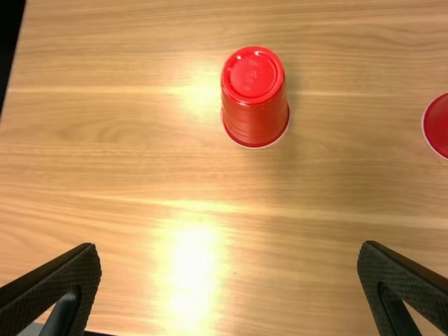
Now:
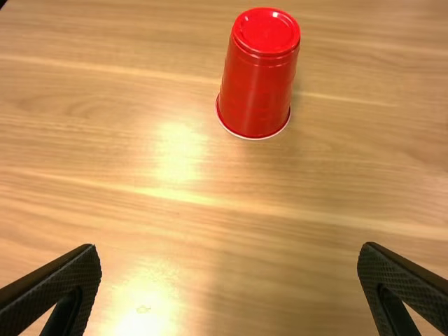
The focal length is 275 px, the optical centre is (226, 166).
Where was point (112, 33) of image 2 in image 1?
[118, 49]
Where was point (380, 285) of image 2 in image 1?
on the gripper
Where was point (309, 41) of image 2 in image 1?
[308, 28]
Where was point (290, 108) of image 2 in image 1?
[289, 112]
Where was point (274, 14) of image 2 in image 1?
[257, 53]
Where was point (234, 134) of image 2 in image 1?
[240, 144]
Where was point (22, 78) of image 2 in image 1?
[56, 109]
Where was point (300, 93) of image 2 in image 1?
[299, 92]
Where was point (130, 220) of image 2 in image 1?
[164, 227]
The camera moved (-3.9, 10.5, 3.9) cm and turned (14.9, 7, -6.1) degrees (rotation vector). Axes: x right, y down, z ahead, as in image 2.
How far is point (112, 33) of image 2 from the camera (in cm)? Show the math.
In image 1: (118, 49)
Lens distortion: small
With the camera's turn undone = (118, 49) rotated by (-14.9, -7, 6.1) degrees = (97, 111)
Shift in y = 111 − 33 = 78 px
Pixels from centre = 111 − 166 = -55 px
Depth = (focal length × move down − pixels from centre × move ahead) ÷ shift = (275 × 10.5 − (-55) × 3.9) ÷ 78 = (2887.5 − (-214.5)) ÷ 78 = 3102 ÷ 78 = 39.8 cm
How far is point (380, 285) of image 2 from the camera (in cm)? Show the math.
In image 1: it moves with the camera, so can't triangulate
Estimated depth ≈ 7.1 cm
